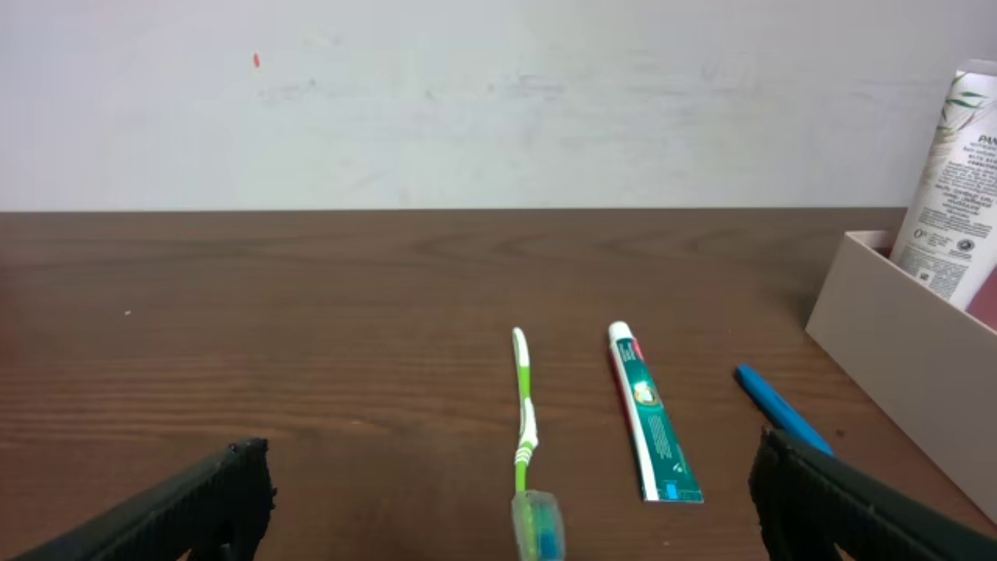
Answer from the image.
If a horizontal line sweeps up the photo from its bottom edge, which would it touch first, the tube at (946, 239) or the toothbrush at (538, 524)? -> the toothbrush
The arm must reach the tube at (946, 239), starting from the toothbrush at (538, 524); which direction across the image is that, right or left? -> right
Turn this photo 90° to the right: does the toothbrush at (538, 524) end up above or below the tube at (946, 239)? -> above
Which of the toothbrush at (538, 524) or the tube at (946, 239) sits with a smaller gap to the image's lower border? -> the toothbrush
